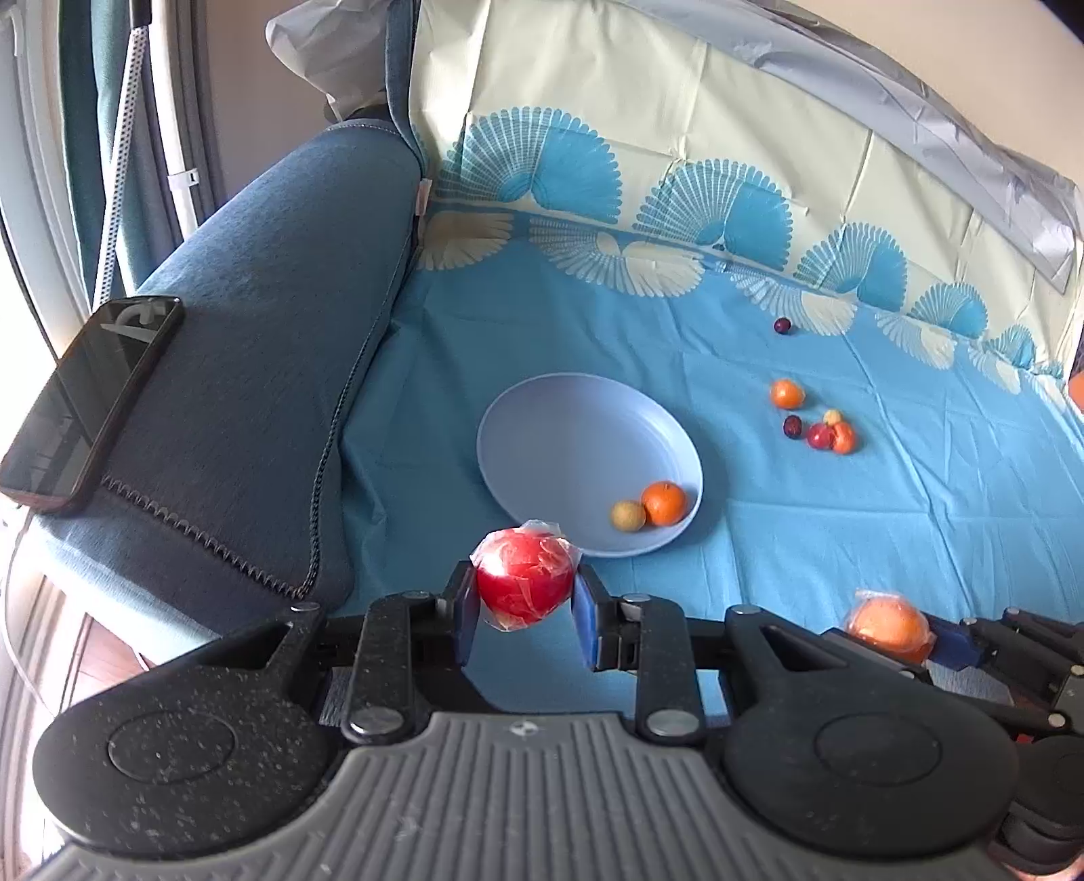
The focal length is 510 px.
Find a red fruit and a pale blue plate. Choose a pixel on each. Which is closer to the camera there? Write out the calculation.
Red fruit: pixel (525, 570), depth ≈ 13.9 cm
Pale blue plate: pixel (566, 444), depth ≈ 45.2 cm
Comparison: 13.9 < 45.2
Answer: red fruit
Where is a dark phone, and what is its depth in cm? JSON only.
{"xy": [95, 411], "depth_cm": 19.6}
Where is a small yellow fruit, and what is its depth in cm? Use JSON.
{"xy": [627, 515], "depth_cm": 39.2}
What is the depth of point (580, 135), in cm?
60.4
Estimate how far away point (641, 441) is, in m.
0.465
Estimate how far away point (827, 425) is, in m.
0.506
